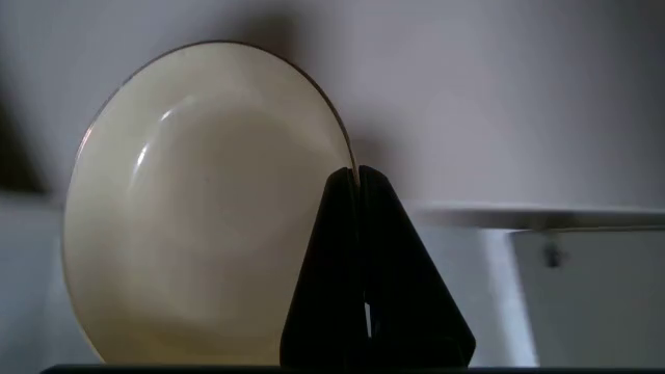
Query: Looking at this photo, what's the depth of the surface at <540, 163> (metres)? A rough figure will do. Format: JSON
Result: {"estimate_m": 0.18}
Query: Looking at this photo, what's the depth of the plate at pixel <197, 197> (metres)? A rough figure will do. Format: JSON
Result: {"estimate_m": 0.17}
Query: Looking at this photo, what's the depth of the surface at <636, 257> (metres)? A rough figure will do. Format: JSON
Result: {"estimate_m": 0.23}
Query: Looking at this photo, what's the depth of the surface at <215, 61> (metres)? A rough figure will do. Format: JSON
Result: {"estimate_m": 0.15}
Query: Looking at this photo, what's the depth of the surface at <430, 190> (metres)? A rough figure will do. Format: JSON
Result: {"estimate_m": 0.19}
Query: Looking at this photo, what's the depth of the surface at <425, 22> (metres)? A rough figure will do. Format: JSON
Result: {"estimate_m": 0.20}
